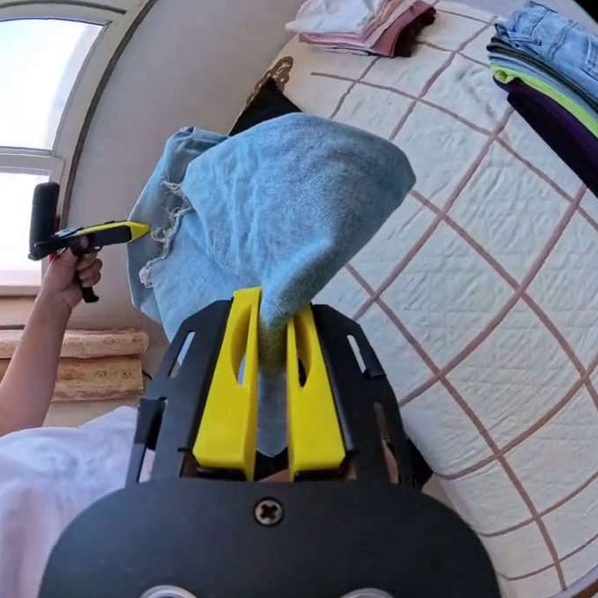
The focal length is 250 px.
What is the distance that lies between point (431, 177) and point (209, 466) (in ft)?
1.544

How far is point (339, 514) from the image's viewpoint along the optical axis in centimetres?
4.0

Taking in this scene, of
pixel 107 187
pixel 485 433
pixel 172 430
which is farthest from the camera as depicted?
pixel 107 187

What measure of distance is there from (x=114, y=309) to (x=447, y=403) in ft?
4.445

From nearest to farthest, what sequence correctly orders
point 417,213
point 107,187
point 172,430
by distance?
point 172,430
point 417,213
point 107,187

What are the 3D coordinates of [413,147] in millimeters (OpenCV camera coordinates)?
(210, -277, 382)

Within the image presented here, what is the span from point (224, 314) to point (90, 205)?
40.10 inches

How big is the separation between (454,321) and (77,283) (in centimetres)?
59.0

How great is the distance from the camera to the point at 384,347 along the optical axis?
0.395 metres

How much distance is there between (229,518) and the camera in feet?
0.121

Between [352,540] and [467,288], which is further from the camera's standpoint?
[467,288]

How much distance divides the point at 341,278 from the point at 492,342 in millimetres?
278

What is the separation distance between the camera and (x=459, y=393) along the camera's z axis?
30.9 centimetres

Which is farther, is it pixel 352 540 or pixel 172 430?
pixel 172 430

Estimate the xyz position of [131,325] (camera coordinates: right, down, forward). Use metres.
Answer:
(-0.916, 0.127, 1.153)

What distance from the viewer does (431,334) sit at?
1.142ft

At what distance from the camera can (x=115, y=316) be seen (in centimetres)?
104.8

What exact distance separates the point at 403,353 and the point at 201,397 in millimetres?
368

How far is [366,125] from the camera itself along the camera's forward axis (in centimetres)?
44.3

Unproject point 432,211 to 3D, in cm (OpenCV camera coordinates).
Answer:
(21.8, -14.5, 36.1)

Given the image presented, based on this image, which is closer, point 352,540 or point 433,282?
point 352,540

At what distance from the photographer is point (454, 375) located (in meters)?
0.318

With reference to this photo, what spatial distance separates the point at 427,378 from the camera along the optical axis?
13.50 inches
